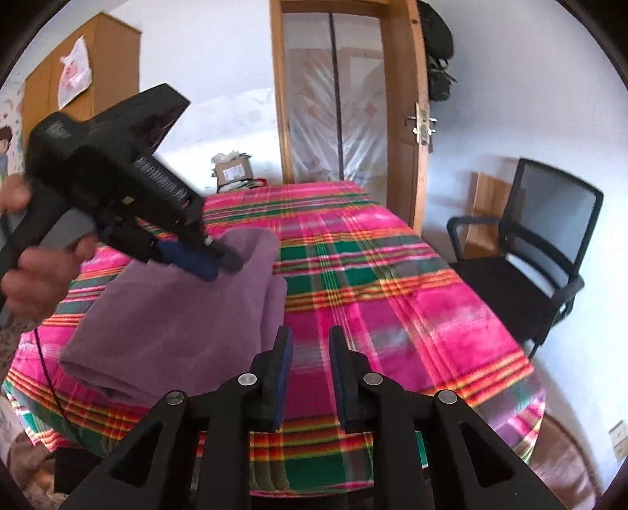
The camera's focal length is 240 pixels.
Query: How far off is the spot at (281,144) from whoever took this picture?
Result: It's 140.8cm away.
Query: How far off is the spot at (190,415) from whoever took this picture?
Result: It's 6.1cm away.
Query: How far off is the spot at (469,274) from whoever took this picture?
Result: It's 77.4cm away.
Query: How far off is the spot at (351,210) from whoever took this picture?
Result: It's 48.6cm away.
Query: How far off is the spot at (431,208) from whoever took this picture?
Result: It's 154.9cm away.
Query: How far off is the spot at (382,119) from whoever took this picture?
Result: It's 162.7cm away.
